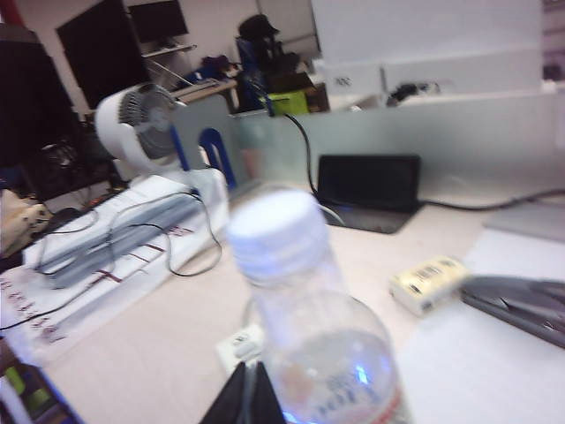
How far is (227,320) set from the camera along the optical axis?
542 mm

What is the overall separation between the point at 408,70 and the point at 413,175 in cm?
25.5

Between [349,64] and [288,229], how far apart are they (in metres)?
0.888

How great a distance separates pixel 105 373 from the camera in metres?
0.512

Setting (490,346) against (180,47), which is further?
(180,47)

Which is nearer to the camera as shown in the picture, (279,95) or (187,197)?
(187,197)

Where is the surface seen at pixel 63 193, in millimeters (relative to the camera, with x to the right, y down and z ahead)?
(-686, -52, 1233)

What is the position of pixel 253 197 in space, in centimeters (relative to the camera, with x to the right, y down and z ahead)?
(-7.9, -3.2, 93.9)

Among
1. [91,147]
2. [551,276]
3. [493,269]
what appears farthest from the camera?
[91,147]

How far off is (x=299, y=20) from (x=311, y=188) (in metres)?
4.148

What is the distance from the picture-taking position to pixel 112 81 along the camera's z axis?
1.611 metres

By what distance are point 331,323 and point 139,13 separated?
4727 mm

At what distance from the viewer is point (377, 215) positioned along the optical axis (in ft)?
2.293

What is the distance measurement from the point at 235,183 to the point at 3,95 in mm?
641

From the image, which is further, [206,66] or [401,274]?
[206,66]

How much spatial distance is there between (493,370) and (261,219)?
1.046ft

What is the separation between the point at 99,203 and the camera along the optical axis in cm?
108.9

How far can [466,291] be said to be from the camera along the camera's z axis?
44.8 centimetres

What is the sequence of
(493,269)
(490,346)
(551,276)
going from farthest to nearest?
1. (493,269)
2. (551,276)
3. (490,346)

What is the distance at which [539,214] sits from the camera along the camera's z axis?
56.2cm

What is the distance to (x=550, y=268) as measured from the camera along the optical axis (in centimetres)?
46.7

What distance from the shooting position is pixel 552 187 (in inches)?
23.01

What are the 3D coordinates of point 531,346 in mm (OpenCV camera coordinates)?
(229, 127, 377)
